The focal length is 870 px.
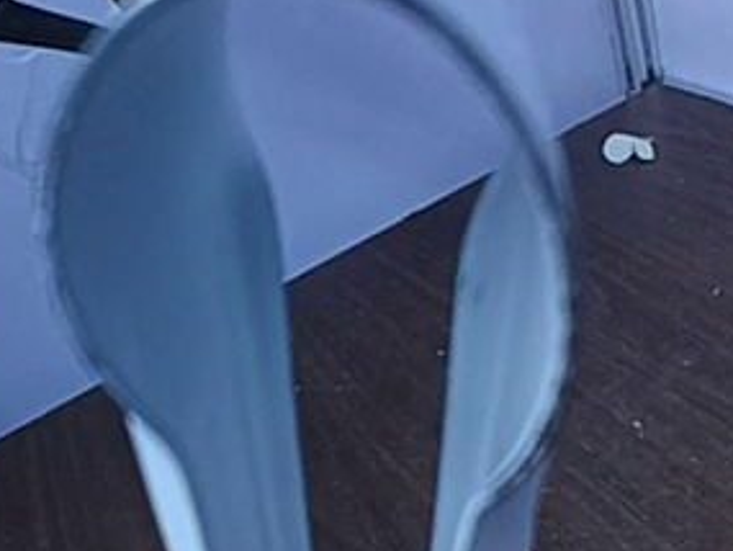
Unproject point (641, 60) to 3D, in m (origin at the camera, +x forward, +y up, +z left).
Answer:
(0.743, 0.192, -0.248)

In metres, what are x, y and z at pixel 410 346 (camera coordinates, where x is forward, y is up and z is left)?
(0.514, -0.042, -0.026)

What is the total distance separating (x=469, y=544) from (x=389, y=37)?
24.30 inches

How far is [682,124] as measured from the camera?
640 millimetres

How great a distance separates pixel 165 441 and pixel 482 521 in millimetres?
21

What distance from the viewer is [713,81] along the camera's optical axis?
693mm

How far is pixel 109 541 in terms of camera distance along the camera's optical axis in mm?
444

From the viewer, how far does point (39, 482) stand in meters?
0.50

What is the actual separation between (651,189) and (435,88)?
0.633 feet

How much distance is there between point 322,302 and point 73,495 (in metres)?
0.20

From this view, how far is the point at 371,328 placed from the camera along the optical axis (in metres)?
0.54

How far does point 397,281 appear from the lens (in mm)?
574

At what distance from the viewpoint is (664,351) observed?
444 millimetres

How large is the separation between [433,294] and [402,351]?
55 millimetres

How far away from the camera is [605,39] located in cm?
73.7

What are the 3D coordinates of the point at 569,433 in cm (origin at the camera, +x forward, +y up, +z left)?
(41.9, -7.8, -10.0)

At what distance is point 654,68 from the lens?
745 mm
